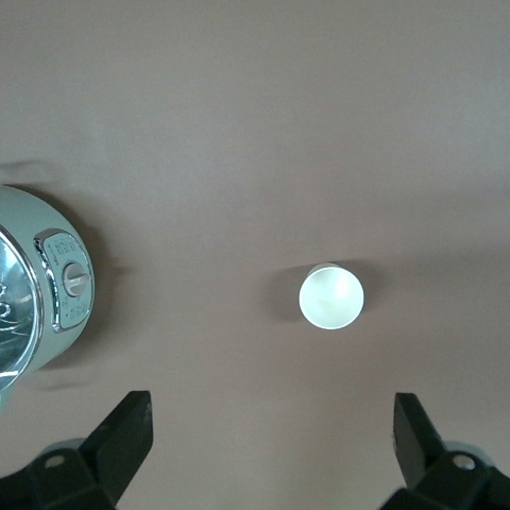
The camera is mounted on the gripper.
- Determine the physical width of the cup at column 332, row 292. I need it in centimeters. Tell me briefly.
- About 7.7 centimetres, judging by the image.
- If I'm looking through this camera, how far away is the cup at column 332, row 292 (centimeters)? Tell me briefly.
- I'd say 50.3 centimetres.
